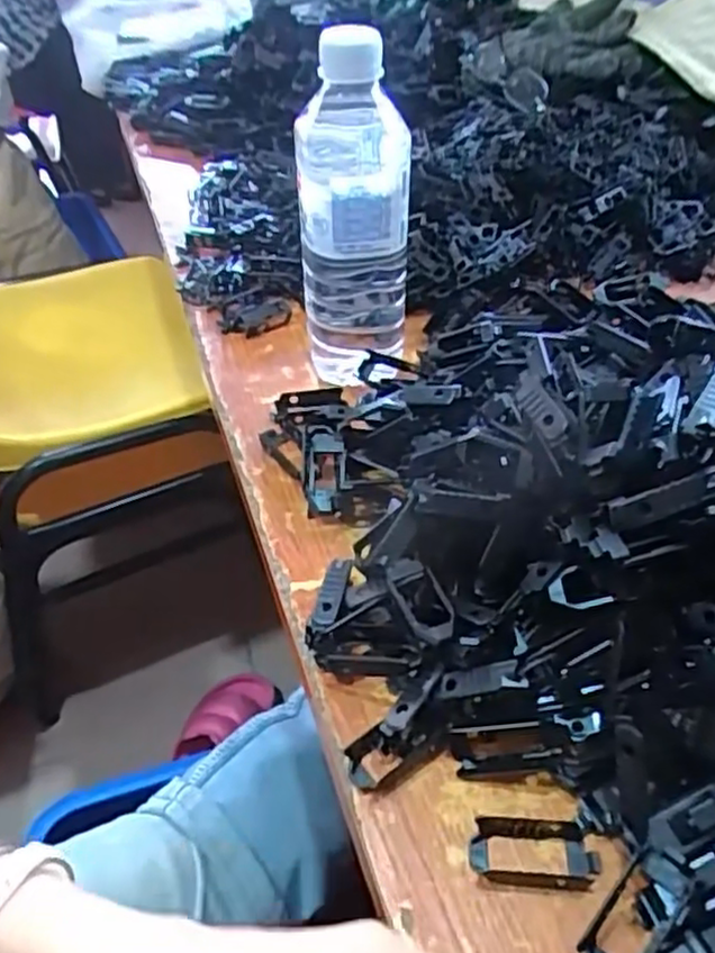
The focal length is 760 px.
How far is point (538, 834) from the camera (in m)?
0.30
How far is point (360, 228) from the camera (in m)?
0.43
